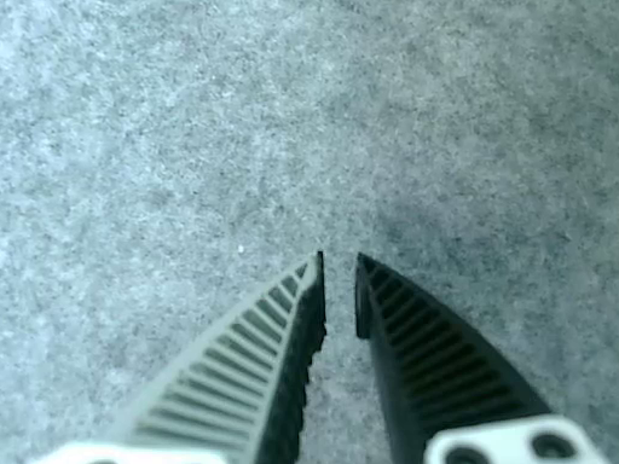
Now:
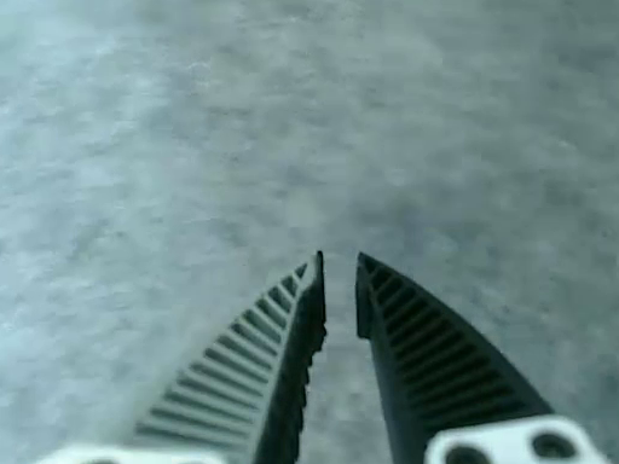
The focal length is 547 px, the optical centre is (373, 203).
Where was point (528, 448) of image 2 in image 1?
on the gripper
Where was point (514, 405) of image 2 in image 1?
on the gripper
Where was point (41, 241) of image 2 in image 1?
[217, 193]
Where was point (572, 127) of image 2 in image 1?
out of view
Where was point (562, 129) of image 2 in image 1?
out of view
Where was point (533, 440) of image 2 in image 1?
on the gripper
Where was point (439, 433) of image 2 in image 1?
on the gripper
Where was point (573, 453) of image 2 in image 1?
on the gripper
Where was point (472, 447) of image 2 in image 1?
on the gripper
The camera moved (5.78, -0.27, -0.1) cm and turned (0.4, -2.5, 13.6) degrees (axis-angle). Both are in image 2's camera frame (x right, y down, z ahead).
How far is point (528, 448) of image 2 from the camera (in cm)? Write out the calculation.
Match in image 1: it moves with the camera, so can't triangulate
Depth by eye ~ 7.4 cm
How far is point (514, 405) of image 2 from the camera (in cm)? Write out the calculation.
Match in image 1: it moves with the camera, so can't triangulate
Depth by eye ~ 8.6 cm
